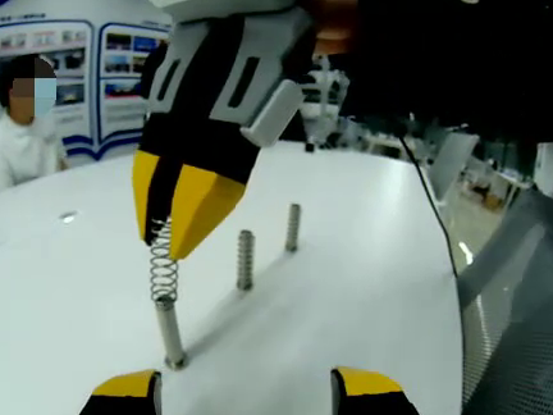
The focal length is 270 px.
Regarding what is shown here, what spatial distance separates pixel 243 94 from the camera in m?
0.11

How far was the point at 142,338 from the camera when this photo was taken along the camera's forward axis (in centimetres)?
17.0

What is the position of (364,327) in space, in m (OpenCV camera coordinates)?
(0.079, 0.100, 0.211)

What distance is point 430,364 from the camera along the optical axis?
16.9 centimetres

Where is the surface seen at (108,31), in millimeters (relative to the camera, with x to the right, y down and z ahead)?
(-1278, -1523, 1563)

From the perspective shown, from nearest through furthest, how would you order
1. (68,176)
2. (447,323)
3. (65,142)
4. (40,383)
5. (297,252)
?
(40,383), (447,323), (297,252), (68,176), (65,142)

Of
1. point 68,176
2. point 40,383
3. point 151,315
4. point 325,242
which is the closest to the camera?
point 40,383

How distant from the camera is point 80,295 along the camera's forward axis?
0.663 ft

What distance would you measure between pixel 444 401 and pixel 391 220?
1.220 ft

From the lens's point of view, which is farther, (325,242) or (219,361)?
(325,242)

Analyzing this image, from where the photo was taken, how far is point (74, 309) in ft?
0.60

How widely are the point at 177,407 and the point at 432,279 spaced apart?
309 millimetres

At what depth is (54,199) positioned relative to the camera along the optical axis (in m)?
0.47

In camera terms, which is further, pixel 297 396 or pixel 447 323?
pixel 447 323

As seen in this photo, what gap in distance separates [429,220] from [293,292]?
40.6cm

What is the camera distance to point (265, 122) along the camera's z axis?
0.10 m

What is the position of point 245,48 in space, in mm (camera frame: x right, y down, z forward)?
(-11, -72, 107)

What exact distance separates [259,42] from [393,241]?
0.36m

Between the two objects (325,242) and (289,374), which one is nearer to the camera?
(289,374)

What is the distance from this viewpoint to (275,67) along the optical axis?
0.10m

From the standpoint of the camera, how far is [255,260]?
0.986 ft

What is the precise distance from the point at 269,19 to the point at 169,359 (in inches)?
8.01
